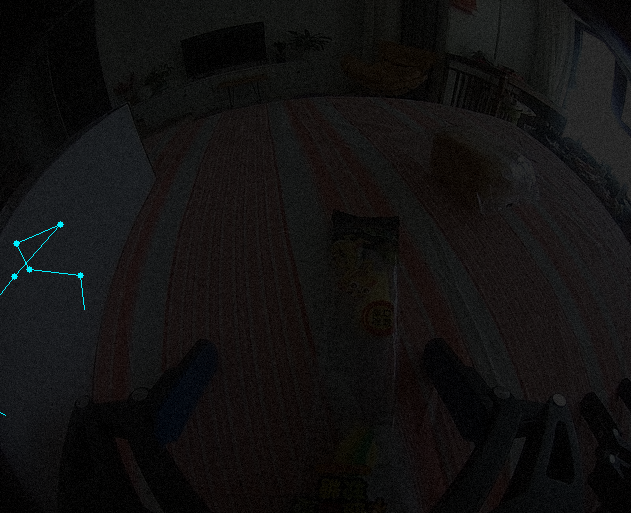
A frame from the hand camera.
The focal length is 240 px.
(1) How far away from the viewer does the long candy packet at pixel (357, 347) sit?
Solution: 10.8 centimetres.
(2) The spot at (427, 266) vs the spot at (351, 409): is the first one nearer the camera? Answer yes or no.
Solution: No.
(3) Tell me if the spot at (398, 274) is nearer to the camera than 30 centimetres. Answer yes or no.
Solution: Yes.
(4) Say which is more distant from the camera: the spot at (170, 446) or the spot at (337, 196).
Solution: The spot at (337, 196).
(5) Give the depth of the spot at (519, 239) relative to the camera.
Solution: 15.6 centimetres.
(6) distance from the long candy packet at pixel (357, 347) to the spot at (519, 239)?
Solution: 17.6 centimetres.
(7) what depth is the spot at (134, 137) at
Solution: 15.7 centimetres.
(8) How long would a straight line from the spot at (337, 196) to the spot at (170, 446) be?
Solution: 19.5 centimetres.
